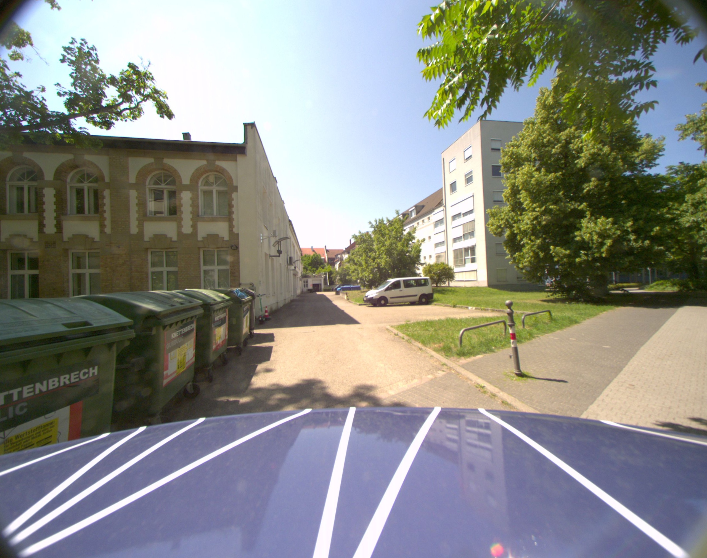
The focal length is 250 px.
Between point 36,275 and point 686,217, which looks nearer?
point 36,275

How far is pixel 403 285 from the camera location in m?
17.1

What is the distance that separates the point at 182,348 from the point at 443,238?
37.6m

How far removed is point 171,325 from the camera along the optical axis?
9.04ft

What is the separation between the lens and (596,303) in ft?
49.0

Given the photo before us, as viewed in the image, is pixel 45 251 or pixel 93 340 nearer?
pixel 93 340

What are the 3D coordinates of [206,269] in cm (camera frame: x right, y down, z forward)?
(-656, -42, 1117)

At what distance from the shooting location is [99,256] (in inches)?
405

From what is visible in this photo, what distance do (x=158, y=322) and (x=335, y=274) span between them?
236ft

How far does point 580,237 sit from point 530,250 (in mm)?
2108

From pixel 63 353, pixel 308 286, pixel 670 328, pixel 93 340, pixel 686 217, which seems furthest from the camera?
pixel 308 286

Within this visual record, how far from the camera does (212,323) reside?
4.02 metres

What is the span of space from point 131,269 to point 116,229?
1.70 meters

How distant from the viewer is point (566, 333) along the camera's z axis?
23.0 feet

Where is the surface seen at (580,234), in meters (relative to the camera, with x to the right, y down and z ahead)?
(11.11, -2.18, 12.32)

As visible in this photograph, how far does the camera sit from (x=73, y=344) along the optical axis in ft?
5.57

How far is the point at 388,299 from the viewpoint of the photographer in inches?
658

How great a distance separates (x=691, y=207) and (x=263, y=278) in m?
19.7

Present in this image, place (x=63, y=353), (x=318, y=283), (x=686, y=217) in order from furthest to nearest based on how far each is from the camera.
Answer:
(x=318, y=283) → (x=686, y=217) → (x=63, y=353)

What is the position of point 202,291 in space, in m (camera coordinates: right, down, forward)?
(-6.69, 0.57, 11.11)

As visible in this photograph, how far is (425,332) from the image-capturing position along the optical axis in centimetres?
719

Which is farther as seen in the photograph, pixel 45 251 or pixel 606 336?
pixel 45 251

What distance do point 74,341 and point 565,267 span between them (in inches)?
695
